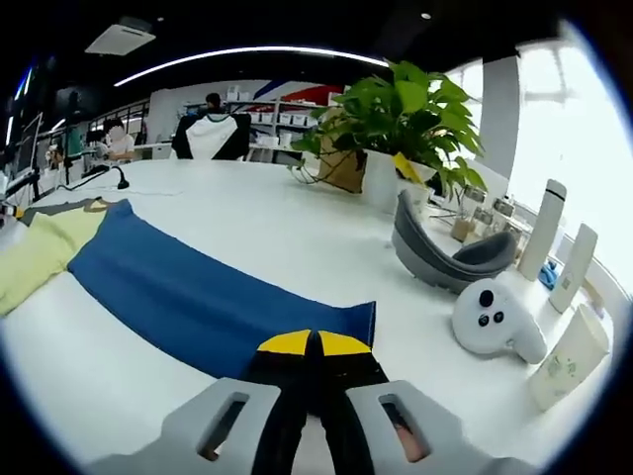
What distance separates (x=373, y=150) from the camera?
0.423 metres

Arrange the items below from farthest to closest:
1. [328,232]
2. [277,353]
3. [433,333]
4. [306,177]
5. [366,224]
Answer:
[306,177], [366,224], [328,232], [433,333], [277,353]

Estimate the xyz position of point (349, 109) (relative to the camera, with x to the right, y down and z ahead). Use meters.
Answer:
(0.069, -0.247, 0.348)

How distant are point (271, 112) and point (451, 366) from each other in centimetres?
533.1

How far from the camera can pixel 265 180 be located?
55.2cm

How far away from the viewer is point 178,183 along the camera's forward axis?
1.434 feet

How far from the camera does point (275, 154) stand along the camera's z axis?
4309mm

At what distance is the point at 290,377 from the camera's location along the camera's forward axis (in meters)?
0.061

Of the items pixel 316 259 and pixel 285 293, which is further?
pixel 316 259

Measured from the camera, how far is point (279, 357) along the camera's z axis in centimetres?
7.4

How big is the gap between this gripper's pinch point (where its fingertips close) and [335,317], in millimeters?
25

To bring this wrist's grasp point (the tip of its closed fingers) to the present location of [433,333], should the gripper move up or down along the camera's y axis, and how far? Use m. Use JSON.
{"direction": "down", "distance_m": 0.027}

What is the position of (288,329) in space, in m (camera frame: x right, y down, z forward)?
(-0.018, 0.063, 0.133)

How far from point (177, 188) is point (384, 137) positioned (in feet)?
1.551

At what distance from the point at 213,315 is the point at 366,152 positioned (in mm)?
447

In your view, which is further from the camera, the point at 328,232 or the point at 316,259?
the point at 328,232

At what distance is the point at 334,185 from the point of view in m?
0.613

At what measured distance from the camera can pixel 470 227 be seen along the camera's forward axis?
1.129 feet

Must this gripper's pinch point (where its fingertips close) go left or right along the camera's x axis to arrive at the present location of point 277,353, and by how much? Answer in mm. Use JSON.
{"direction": "left", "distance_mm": 27}

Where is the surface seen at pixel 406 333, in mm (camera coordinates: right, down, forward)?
(74, 78, 142)

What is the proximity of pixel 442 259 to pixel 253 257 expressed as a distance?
0.632 ft

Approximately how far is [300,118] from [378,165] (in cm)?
462.1

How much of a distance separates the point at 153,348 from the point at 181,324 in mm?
29

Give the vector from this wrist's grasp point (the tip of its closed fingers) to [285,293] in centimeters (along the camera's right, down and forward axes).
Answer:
(-3.5, -0.9, 3.9)

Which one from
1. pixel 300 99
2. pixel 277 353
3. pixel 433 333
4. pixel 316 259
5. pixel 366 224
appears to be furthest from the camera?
pixel 300 99

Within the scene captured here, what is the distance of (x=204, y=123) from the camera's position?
90.8 centimetres

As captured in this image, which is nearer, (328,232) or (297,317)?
(297,317)
